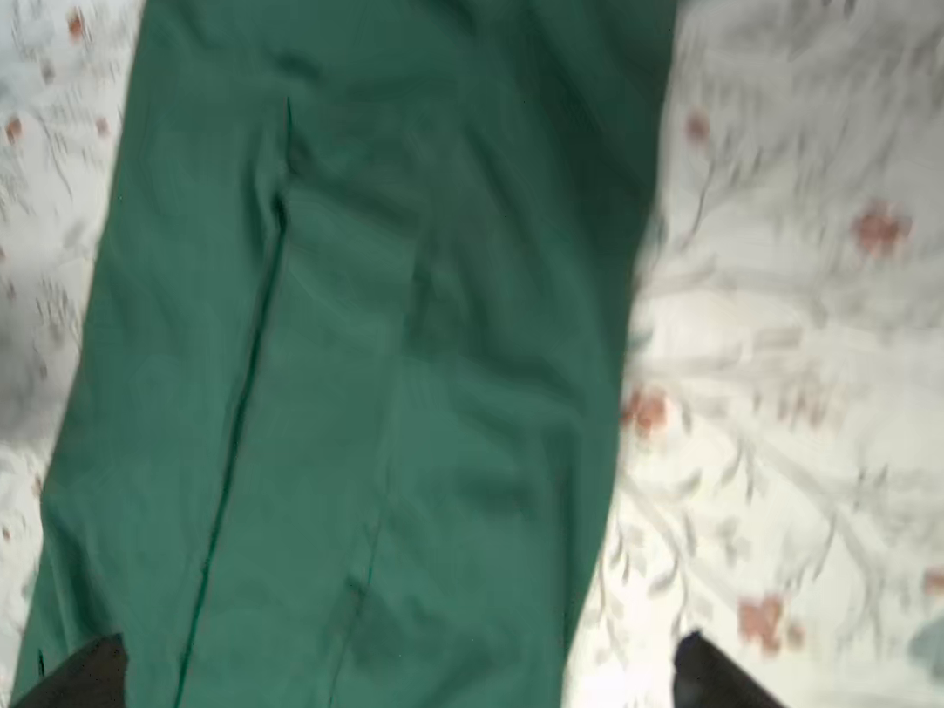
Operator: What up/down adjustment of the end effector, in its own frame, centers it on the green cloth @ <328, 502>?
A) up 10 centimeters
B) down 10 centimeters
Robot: B
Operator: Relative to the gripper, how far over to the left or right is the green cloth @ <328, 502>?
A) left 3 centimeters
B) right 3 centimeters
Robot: A
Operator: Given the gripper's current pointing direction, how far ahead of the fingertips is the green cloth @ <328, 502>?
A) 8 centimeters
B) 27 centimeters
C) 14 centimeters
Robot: C
